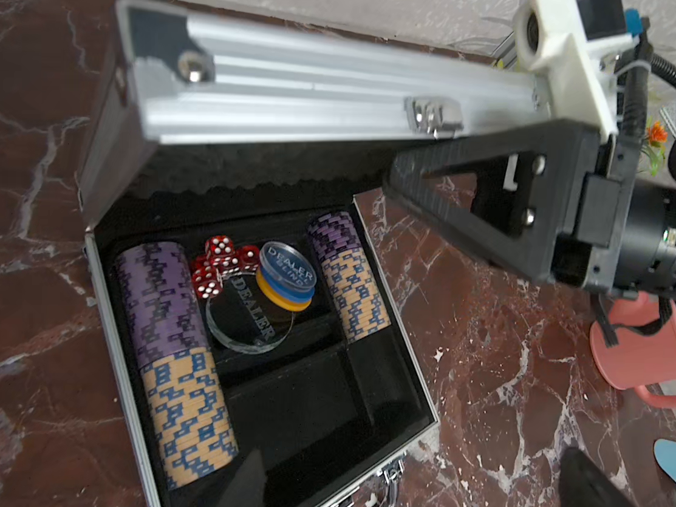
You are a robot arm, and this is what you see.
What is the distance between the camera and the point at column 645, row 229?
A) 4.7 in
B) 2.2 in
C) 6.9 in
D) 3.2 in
C)
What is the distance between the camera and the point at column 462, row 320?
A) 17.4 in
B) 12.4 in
A)
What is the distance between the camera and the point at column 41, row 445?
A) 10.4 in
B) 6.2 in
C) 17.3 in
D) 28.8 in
A)
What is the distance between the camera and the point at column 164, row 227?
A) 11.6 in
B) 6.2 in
A)
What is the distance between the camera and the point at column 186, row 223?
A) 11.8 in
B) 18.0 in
A)
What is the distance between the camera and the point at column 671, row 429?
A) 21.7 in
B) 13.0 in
A)
